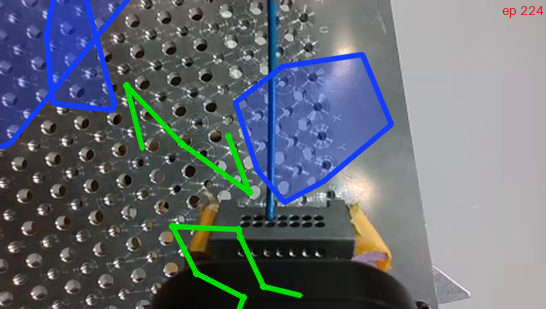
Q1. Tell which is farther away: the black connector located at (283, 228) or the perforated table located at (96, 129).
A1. In terms of distance to the camera, between the black connector located at (283, 228) and the perforated table located at (96, 129) the larger belongs to the perforated table.

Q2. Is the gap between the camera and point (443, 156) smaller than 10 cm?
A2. no

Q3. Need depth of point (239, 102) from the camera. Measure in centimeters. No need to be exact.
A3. From the lens, point (239, 102) is about 26 cm away.

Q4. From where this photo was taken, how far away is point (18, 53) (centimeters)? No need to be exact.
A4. Measured from the camera, point (18, 53) is 24 cm away.

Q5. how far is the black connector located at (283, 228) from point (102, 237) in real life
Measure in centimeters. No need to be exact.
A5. The estimated distance from the black connector located at (283, 228) to point (102, 237) is 18 cm.

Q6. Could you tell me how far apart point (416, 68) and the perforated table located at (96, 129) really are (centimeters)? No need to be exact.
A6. Taking depth into account, point (416, 68) and the perforated table located at (96, 129) are 22 cm apart.

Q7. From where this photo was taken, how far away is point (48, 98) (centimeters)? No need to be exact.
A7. In this image, the depth of point (48, 98) is roughly 24 cm.

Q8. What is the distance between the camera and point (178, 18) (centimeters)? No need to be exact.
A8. The range from the camera to point (178, 18) is 25 cm.

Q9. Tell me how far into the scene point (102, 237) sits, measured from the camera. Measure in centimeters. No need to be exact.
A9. The distance between the lens and point (102, 237) is 24 cm.

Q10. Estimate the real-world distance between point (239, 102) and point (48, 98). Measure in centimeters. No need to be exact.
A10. A straight line from point (239, 102) to point (48, 98) would be 12 cm long.

